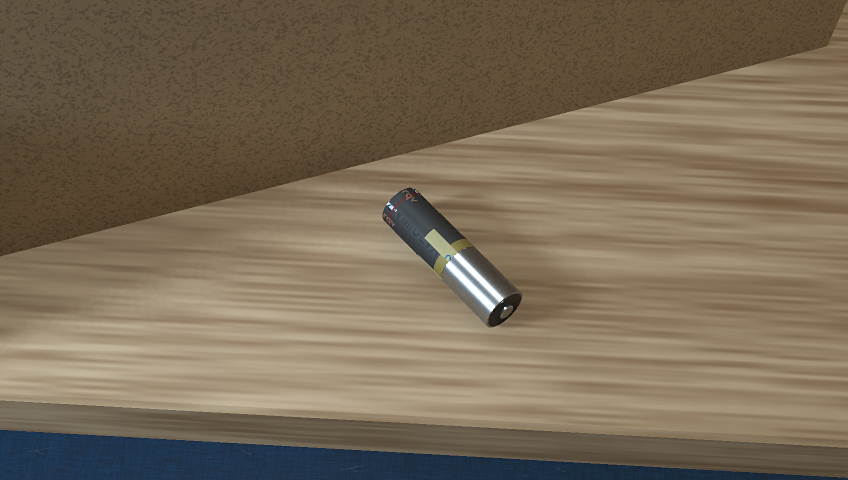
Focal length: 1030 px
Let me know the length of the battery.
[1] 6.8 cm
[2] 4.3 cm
1

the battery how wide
1.8 cm

